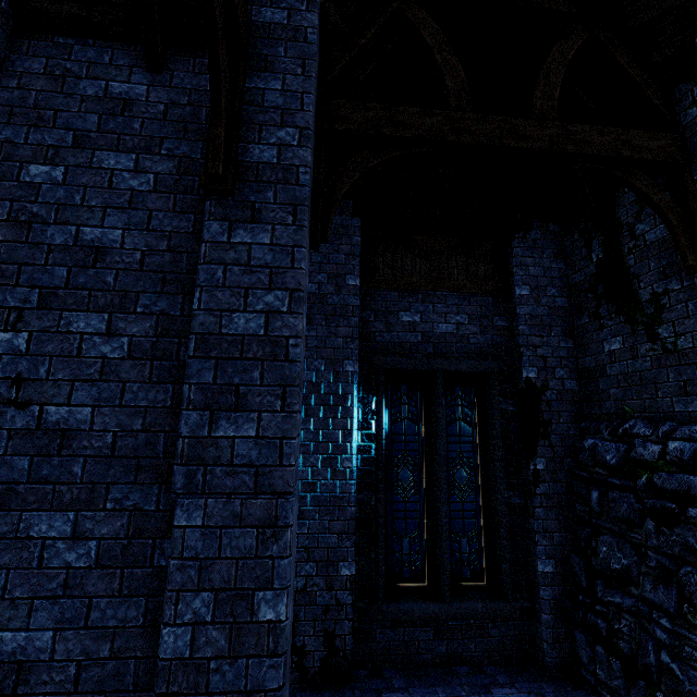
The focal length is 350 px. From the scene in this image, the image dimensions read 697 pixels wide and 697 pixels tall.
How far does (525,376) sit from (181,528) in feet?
18.2

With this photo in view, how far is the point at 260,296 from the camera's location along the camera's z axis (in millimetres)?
2682

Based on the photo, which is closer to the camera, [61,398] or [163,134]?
[61,398]

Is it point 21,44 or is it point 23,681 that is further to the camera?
point 21,44

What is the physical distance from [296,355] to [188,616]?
5.92ft

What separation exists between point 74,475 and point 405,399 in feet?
15.8

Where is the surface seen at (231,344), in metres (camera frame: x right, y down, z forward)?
(-0.87, -0.03, 2.59)

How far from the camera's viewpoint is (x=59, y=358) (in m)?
2.73

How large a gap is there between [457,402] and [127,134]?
19.3 feet

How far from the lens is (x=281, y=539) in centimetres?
234

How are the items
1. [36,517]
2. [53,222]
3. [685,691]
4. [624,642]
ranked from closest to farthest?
1. [36,517]
2. [53,222]
3. [685,691]
4. [624,642]

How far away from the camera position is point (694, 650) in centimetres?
360

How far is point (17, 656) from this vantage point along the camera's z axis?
2.32 metres

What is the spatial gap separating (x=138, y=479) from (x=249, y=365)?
3.94 ft

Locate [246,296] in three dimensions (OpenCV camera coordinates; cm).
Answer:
(-78, -40, 267)

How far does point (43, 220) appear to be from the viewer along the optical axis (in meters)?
2.94

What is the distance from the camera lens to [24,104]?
124 inches

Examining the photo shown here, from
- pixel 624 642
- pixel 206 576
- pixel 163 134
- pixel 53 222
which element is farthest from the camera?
pixel 624 642

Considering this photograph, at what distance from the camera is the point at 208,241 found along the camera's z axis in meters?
2.73

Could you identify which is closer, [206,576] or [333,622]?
[206,576]

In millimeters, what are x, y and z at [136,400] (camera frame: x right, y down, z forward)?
(-1652, 404, 2719)

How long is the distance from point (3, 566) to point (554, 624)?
21.8 ft

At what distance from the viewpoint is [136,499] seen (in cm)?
258
